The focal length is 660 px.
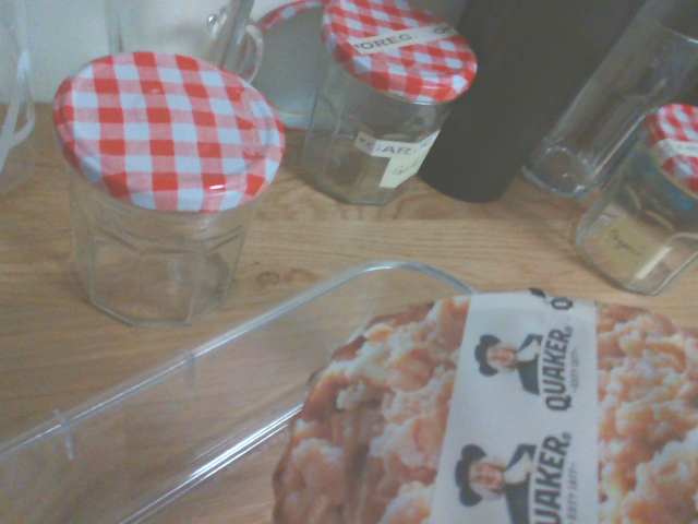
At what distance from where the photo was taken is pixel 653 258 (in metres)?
0.389

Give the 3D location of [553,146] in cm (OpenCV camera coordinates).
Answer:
(13.6, -7.8, 44.2)

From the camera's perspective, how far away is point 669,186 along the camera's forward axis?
14.04 inches

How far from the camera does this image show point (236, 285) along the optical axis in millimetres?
330

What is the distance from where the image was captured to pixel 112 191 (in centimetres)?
23.1

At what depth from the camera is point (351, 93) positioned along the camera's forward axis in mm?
336

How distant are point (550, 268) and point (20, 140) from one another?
302mm

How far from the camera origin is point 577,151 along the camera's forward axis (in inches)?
17.32

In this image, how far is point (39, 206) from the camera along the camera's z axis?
324 mm

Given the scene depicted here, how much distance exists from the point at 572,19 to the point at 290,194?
6.81 inches

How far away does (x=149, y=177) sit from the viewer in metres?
0.231

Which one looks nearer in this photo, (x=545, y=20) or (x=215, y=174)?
(x=215, y=174)

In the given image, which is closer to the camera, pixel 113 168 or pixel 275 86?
pixel 113 168

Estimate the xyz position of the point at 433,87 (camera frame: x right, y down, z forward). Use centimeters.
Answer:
(4.1, -8.6, 32.3)

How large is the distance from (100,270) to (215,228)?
2.27 inches

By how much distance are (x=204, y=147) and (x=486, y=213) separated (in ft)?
0.756

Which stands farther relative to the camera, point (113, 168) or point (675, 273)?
point (675, 273)

